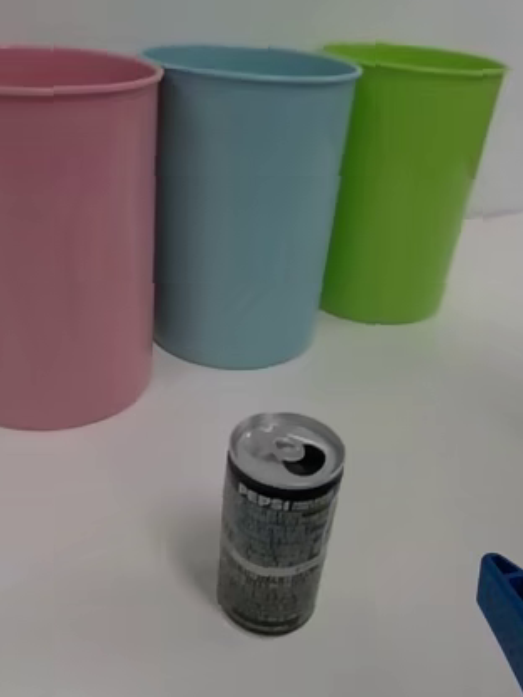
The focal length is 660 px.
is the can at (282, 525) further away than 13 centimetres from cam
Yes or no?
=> Yes
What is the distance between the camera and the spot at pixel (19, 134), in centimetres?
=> 34.8 centimetres
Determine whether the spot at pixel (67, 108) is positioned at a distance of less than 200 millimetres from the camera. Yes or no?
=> No
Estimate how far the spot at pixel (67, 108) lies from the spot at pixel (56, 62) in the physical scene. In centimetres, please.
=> 14.9 centimetres
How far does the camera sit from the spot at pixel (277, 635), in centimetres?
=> 31.9 centimetres
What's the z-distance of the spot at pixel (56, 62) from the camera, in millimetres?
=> 470 millimetres
